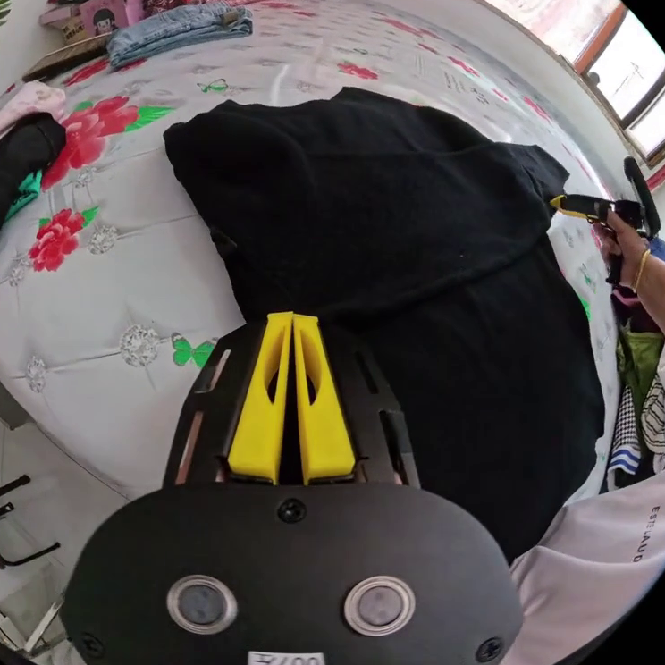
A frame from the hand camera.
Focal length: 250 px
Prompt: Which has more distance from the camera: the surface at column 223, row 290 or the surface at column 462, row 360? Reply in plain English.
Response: Looking at the surface at column 462, row 360 and the surface at column 223, row 290, the one further back is the surface at column 462, row 360.

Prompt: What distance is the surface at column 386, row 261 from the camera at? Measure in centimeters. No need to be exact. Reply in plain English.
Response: The camera depth at the surface at column 386, row 261 is 20 cm.

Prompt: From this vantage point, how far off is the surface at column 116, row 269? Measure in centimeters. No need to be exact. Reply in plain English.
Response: By my estimate, the surface at column 116, row 269 is 15 cm from the camera.

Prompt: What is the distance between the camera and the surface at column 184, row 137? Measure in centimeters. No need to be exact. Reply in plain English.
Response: The depth of the surface at column 184, row 137 is 16 cm.

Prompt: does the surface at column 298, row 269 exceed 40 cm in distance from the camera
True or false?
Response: False

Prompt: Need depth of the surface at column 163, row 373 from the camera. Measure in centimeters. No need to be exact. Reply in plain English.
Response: The camera depth at the surface at column 163, row 373 is 15 cm.

